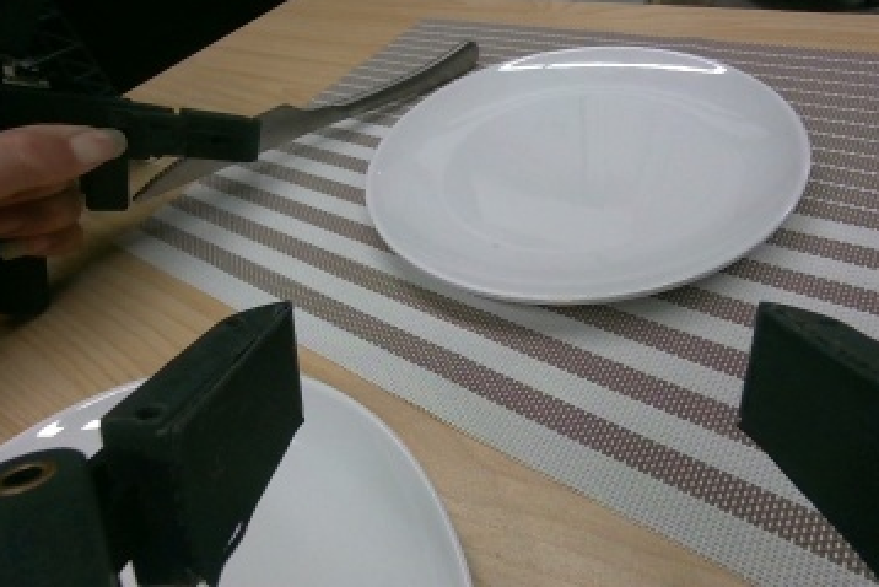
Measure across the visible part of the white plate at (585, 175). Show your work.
True span ≈ 19.4 cm
Edge pixels: (366, 193), (809, 157)
Span in pixels = sqrt((809 - 366)^2 + (193 - 157)^2) = 444 px
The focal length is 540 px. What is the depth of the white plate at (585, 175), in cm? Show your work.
Depth = focal length * true span / span in pixels = 540 * 19.4 / 444 = 23.6 cm
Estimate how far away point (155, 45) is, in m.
1.06
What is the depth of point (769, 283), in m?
0.20
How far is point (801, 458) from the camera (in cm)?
8.3
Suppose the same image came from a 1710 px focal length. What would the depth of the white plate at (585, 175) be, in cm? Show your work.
Depth = focal length * true span / span in pixels = 1710 * 19.4 / 444 = 74.7 cm
